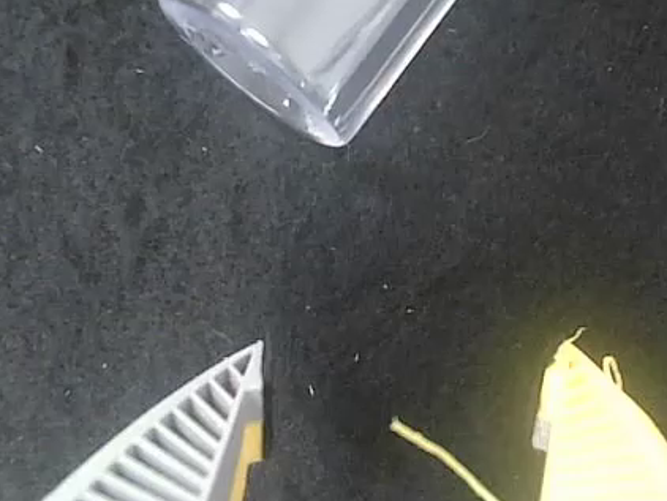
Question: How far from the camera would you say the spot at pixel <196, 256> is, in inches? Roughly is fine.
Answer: 6 in

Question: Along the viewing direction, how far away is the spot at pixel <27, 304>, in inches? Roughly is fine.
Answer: 6 in

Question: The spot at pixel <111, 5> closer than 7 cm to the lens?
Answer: nope

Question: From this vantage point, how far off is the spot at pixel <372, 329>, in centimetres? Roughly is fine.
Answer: 15 cm

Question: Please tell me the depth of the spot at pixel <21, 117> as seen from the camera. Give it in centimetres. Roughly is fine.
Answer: 15 cm

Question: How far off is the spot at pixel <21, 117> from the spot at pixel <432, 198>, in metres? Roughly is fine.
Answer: 0.09 m

